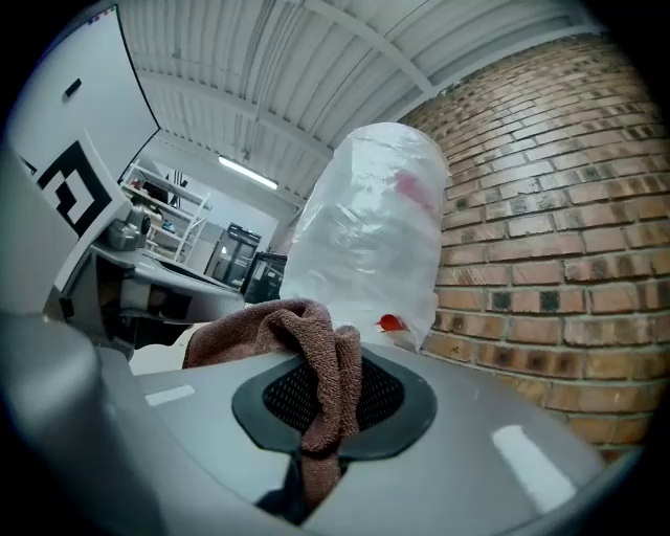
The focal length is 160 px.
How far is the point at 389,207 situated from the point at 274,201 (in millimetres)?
4035

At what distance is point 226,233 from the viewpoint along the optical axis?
362.0 centimetres

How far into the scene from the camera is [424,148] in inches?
9.14

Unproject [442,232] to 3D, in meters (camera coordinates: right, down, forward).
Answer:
(0.333, -0.099, 0.442)

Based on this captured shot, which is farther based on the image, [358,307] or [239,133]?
[239,133]

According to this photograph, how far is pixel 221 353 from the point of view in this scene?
93 mm

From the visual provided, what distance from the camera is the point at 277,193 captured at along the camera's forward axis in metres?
3.26

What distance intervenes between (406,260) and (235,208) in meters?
4.42

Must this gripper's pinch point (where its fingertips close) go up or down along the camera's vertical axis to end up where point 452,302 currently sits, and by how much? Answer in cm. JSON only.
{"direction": "down", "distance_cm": 4.4}

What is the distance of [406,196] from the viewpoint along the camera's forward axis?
19.6 cm

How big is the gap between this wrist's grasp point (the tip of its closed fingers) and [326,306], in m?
0.09

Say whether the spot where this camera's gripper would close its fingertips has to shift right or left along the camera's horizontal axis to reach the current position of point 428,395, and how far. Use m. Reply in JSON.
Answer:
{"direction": "right", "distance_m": 0.044}

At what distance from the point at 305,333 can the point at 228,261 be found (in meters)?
4.67

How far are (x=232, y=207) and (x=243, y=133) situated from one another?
6.570 feet

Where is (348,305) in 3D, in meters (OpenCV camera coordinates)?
(0.013, 0.047, 0.179)

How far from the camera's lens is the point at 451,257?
15.44 inches

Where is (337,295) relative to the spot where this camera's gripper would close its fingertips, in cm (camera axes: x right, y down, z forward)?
(0.8, -1.6, 7.6)

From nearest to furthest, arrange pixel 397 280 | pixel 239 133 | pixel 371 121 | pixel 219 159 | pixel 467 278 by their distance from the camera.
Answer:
1. pixel 397 280
2. pixel 467 278
3. pixel 371 121
4. pixel 239 133
5. pixel 219 159

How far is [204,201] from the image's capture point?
245.9 centimetres

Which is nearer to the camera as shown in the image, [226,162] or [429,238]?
[429,238]

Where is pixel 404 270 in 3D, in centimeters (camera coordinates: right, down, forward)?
(7.7, 0.7, 17.2)

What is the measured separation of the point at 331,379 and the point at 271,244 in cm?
426.1

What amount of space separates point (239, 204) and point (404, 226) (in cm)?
437.3

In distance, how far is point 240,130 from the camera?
6.019 feet

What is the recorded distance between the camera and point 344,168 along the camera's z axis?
0.736ft

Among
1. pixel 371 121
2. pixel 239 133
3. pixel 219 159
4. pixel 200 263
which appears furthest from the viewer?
pixel 200 263

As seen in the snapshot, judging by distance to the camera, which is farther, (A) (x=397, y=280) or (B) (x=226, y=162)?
(B) (x=226, y=162)
